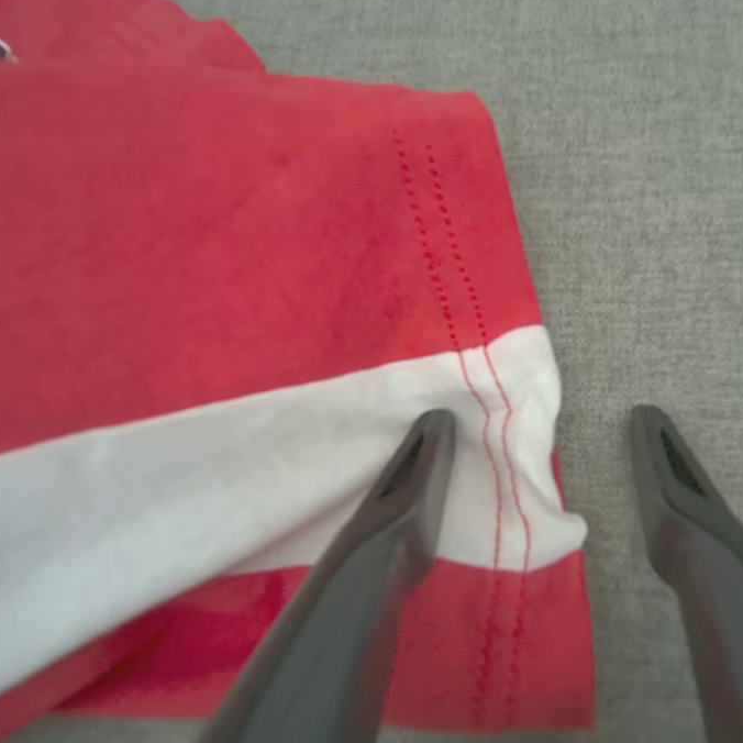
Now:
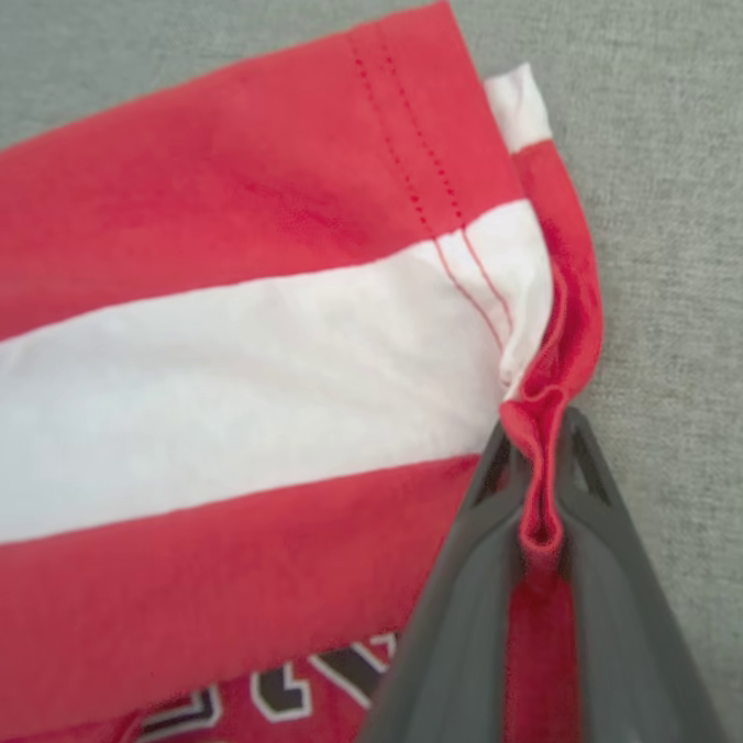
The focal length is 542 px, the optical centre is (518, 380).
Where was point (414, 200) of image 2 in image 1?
moved
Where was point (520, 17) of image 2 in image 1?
out of view
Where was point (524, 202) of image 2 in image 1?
moved
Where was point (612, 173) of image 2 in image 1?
out of view
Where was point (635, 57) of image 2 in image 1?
out of view
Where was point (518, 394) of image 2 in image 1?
moved
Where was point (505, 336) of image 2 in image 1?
moved
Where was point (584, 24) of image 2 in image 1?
out of view
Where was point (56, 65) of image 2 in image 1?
out of view
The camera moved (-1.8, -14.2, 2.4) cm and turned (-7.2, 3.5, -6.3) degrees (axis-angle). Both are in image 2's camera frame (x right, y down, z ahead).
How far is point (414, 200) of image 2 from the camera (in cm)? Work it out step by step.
Match in image 1: it moved, so can't triangulate
Depth by eye ≈ 10.4 cm
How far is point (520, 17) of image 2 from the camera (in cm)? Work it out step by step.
Match in image 1: out of view, so can't triangulate
Depth by eye ≈ 12.2 cm
